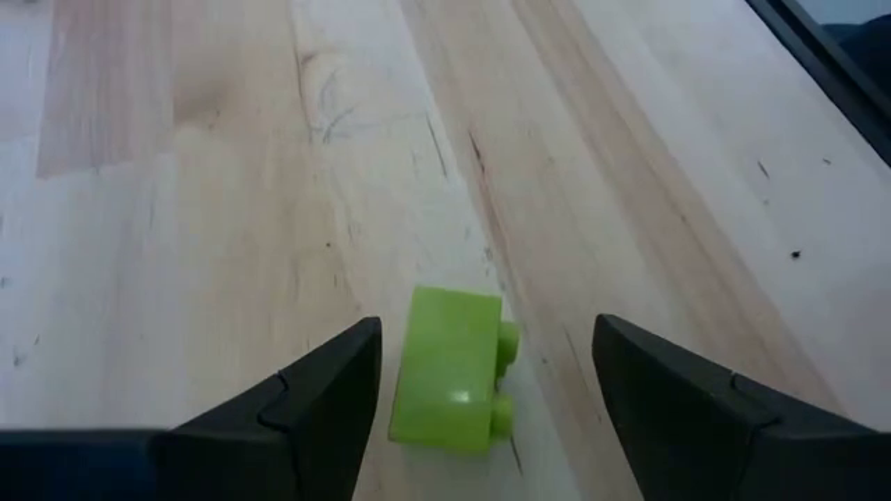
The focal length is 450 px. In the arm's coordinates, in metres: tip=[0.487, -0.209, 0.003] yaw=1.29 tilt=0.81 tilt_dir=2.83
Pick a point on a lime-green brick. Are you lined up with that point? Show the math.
Lime-green brick: at (446, 373)
Spot straight below the gripper: (491, 333)
Offset right in the image ≈ -0.011 m
Offset up in the image ≈ -0.013 m
Image right, in the arm's axes = (cos(yaw), sin(yaw)) = (cos(1.29), sin(1.29)) = (0.277, 0.961)
Image up, in the arm's axes = (-sin(yaw), cos(yaw)) = (-0.961, 0.277)
Move = offset right × image right + offset up × image up = -0.011 × (0.277, 0.961) + (-0.013) × (-0.961, 0.277) = (0.009, -0.014) m
Target = tip + move = (0.487, -0.209) + (0.009, -0.014) = (0.496, -0.223) m
Distance to move = √(0.009² + (-0.014)²) = 0.017 m
Lined up (within 0.02 m)? 0.017 < 0.02, so yes
